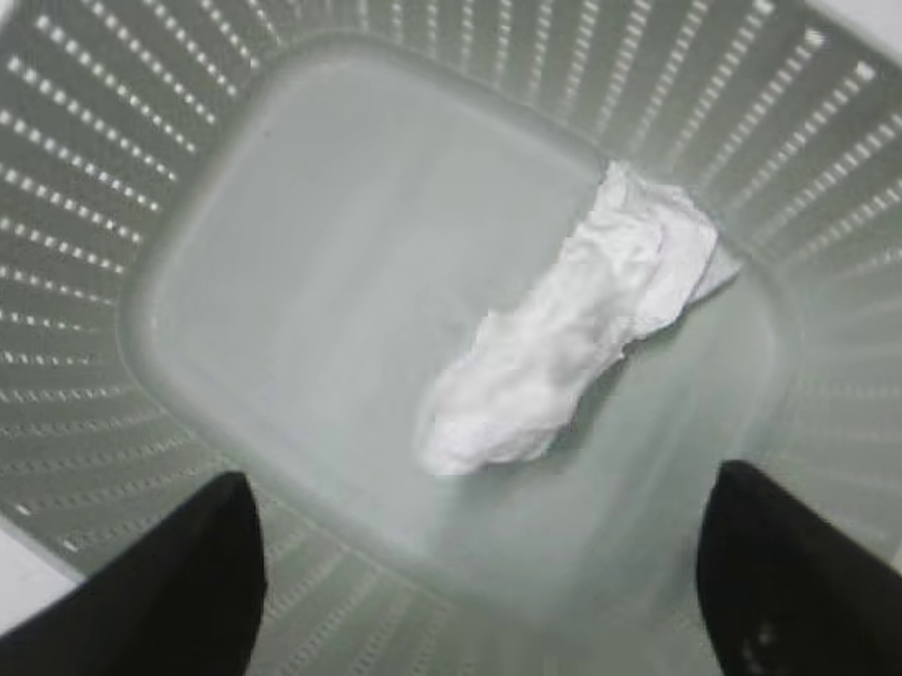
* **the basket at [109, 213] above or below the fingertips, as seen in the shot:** above
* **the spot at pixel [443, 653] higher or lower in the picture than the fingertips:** lower
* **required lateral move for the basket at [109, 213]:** left
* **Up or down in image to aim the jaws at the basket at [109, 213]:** up
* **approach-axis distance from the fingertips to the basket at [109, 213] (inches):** 4.6
